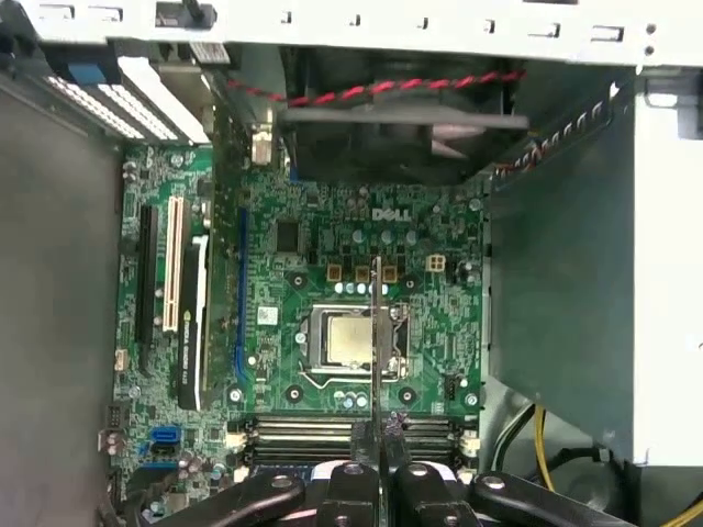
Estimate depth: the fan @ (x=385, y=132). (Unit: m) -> 0.182 m.
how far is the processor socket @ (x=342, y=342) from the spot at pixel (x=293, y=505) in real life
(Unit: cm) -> 18.9 cm.
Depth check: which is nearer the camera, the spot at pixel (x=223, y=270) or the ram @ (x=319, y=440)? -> The spot at pixel (x=223, y=270).
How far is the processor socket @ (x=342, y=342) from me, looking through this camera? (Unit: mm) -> 287 mm.
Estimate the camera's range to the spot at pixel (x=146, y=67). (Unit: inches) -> 7.3 in.
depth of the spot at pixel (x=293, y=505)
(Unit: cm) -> 9.9 cm.
